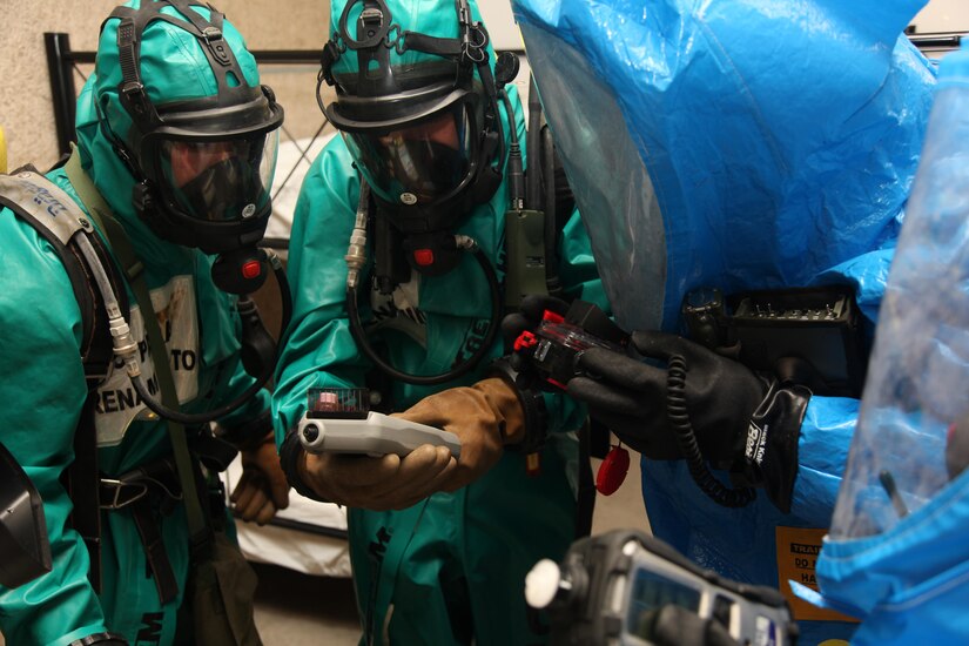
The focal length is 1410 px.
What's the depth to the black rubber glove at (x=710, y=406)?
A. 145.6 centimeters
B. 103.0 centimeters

A

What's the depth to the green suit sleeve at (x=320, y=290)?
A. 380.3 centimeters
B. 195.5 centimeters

B

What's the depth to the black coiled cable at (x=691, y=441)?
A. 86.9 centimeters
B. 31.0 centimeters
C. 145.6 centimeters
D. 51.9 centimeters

C

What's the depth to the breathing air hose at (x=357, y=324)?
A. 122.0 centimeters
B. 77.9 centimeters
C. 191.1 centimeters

C

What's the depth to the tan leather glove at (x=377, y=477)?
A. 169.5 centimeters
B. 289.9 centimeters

A

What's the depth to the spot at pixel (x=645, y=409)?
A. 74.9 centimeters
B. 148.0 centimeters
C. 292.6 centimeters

B

